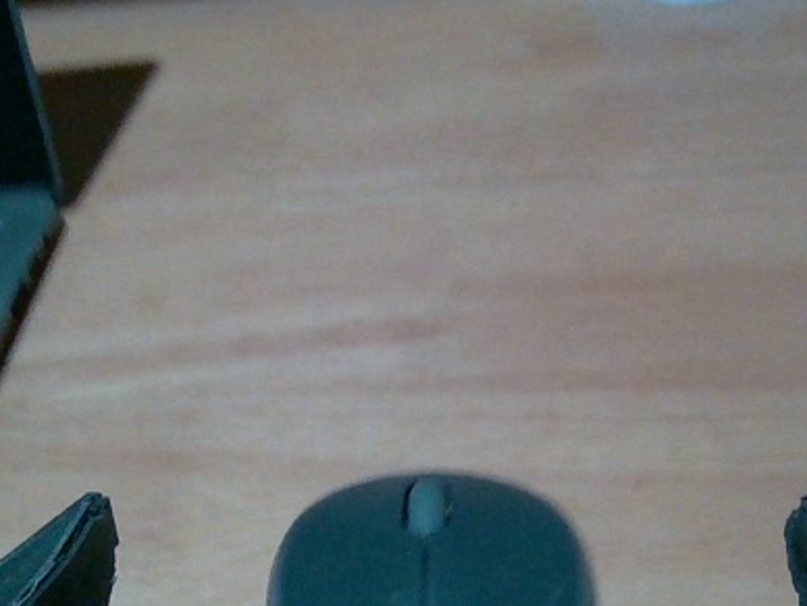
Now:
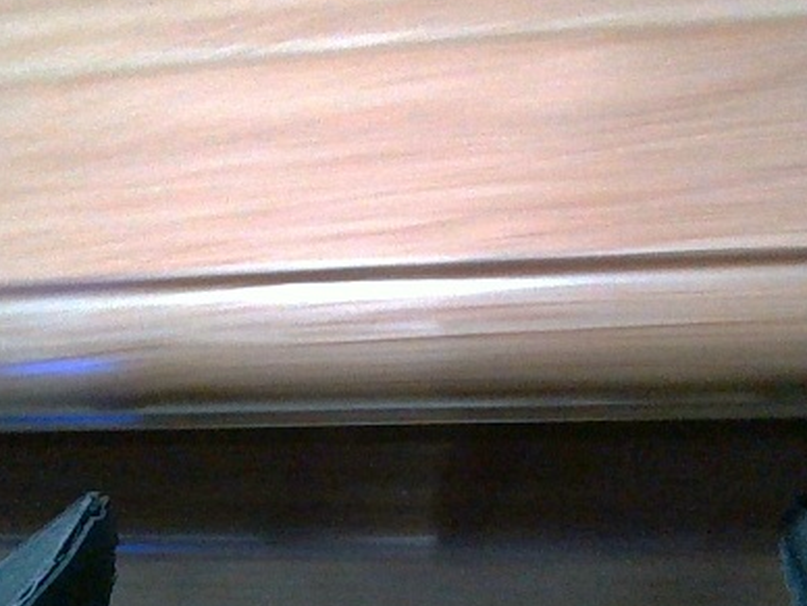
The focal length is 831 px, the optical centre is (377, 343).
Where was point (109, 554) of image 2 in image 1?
on the gripper
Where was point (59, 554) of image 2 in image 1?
on the gripper
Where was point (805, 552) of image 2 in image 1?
on the gripper
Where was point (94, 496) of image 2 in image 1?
on the gripper
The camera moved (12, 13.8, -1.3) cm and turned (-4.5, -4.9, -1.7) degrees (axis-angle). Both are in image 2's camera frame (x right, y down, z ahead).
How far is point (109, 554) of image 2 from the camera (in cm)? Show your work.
Same point in image 1: it moves with the camera, so can't triangulate
Estimated depth: about 9.7 cm
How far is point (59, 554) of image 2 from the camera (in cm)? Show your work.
Same point in image 1: it moves with the camera, so can't triangulate
Estimated depth: about 8.5 cm
